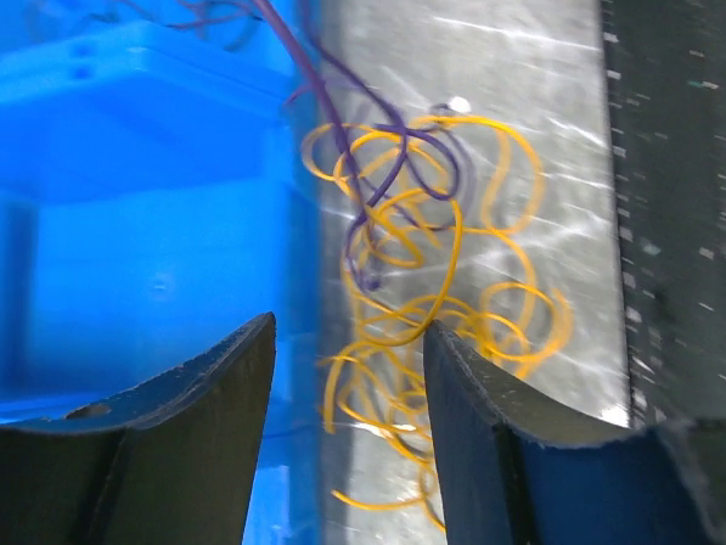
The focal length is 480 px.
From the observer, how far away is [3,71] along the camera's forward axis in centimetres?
20.5

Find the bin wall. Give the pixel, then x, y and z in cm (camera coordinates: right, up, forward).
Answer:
[140, 159], at (-12.2, 6.2, 26.1)

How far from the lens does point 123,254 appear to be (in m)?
0.31

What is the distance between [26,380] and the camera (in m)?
0.31

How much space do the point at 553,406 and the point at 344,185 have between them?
21.0cm

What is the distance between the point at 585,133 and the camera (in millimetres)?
239

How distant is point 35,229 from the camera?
0.33 m

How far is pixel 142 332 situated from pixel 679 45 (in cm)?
33.4

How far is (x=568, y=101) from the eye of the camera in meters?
0.24

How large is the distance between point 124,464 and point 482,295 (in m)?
0.20

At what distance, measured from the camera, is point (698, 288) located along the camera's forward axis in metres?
0.21

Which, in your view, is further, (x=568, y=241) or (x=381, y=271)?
(x=381, y=271)

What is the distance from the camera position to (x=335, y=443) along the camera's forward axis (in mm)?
251

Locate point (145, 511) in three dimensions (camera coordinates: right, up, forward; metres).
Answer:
(-0.030, -0.033, 0.066)

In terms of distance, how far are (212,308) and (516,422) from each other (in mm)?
240

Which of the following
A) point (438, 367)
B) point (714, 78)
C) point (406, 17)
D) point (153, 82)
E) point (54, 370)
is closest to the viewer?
point (438, 367)

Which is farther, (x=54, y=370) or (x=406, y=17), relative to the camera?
(x=54, y=370)

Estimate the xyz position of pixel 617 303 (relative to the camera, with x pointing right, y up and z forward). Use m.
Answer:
(0.120, -0.015, 0.222)
